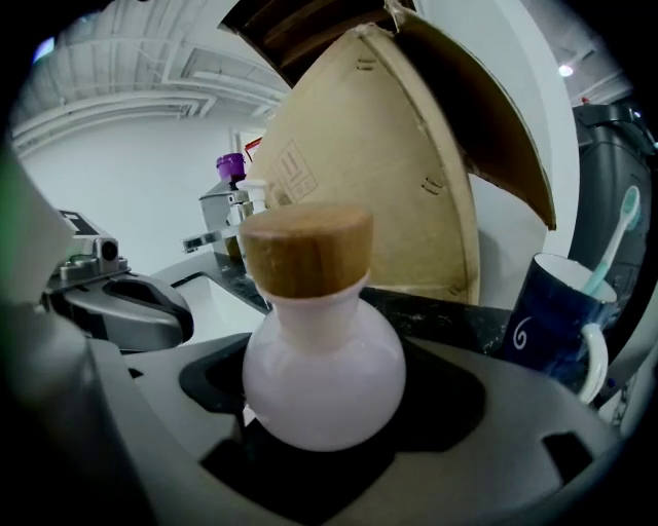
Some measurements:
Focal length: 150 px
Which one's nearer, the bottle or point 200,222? The bottle
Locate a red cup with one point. I can't tell, because I don't see any red cup.
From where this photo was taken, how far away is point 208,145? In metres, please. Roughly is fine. 1.55 m
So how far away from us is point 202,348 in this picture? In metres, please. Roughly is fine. 0.06 m
